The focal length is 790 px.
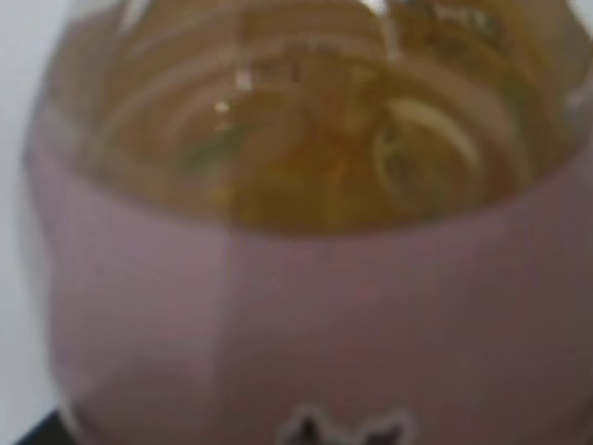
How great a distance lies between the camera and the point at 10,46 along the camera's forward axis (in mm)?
405

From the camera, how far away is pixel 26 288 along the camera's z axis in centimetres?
30.0

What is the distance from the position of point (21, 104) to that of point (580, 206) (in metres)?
0.252

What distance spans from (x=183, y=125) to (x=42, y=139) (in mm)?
66

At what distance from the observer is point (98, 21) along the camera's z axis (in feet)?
1.300

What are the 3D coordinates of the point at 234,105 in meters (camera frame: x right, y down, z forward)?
(-0.026, -0.049, 0.332)

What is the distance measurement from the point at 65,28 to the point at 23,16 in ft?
0.115

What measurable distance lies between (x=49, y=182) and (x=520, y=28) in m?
0.206

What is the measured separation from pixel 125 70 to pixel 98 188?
0.072 meters

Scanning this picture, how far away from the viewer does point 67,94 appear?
364mm

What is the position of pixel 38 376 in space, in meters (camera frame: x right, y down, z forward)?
(-0.085, 0.050, 0.275)

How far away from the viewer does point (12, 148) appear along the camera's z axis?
13.92 inches

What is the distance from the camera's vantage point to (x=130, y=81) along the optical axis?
357 millimetres

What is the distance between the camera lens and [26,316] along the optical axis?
0.292 meters

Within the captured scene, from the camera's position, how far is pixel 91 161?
0.330 metres

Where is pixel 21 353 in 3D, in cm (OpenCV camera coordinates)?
(-9.3, 4.4, 28.2)

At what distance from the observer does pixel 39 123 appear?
35.8 centimetres
